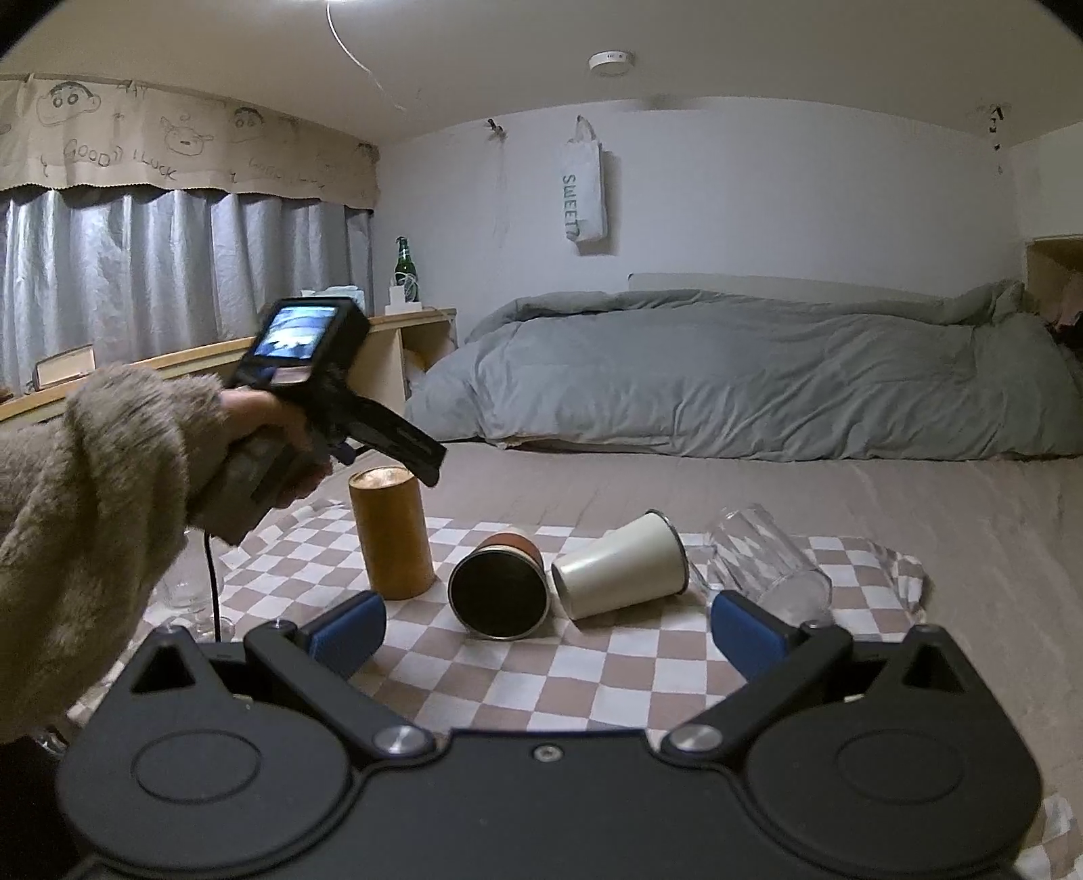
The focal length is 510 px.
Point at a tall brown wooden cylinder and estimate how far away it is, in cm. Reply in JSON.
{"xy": [385, 496], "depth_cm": 45.2}
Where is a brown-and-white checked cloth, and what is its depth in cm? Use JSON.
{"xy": [648, 664], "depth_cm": 37.3}
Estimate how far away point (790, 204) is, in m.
1.235
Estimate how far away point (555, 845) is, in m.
0.040
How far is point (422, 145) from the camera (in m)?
1.434
